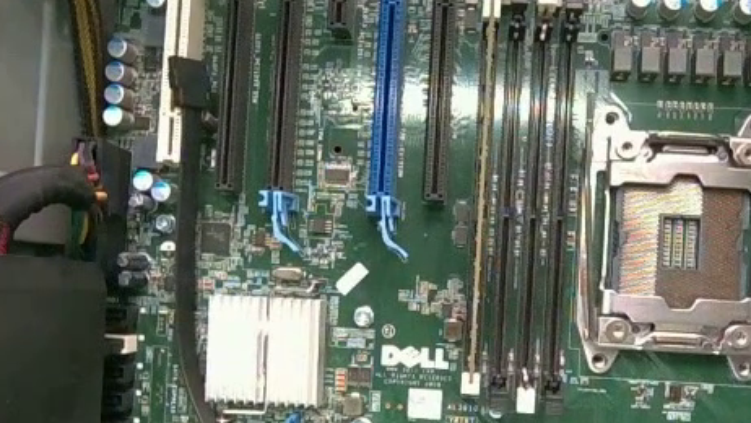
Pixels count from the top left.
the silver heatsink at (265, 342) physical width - 4.5 centimeters
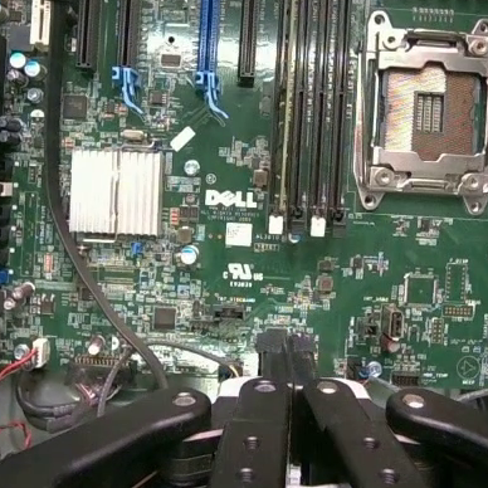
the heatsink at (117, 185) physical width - 4.5 centimeters
